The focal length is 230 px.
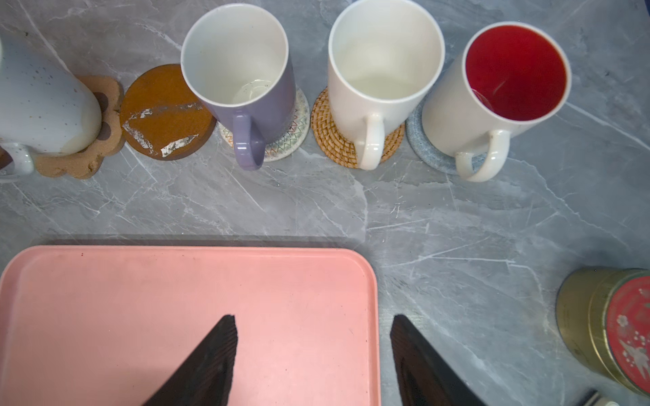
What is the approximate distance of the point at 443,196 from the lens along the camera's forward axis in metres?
0.251

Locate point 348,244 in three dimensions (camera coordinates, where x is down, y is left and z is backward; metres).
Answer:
(0.048, -0.034, -0.244)

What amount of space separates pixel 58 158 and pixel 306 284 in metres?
0.312

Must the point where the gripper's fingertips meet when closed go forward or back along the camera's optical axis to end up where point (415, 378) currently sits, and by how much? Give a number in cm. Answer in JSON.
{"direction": "back", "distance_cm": 1.9}

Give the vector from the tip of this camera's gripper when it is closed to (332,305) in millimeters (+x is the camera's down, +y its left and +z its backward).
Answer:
(53, -16, -137)

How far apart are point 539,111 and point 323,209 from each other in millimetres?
201

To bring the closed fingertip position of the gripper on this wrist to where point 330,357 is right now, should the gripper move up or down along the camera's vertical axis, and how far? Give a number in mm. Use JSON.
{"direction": "down", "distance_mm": 97}

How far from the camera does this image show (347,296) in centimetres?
23.2

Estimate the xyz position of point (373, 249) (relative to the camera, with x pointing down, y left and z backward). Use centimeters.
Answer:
(5.3, -6.0, -24.3)

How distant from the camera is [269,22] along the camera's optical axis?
18.8cm

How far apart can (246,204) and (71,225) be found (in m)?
0.196

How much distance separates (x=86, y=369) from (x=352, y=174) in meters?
0.326

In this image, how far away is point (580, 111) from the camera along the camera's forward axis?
0.870 ft

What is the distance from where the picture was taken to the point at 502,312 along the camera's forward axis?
230 millimetres

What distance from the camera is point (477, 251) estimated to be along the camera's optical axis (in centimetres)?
24.1

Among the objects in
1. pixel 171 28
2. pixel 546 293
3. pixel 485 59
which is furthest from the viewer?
pixel 171 28

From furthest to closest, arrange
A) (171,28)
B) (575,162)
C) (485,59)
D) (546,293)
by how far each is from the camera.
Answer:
(171,28), (575,162), (546,293), (485,59)

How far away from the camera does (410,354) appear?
0.251ft

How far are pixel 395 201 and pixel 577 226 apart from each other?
19.3 centimetres

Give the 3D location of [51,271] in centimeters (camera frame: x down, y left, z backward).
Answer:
(7.5, 28.2, -24.2)

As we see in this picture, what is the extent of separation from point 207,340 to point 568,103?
411 millimetres

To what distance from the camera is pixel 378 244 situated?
24.4cm

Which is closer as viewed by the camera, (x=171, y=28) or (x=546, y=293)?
(x=546, y=293)

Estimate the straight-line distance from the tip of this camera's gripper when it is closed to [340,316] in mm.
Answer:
150

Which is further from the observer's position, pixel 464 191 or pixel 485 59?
pixel 464 191

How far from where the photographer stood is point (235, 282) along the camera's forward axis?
0.236 m

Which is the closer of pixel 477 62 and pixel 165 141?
pixel 477 62
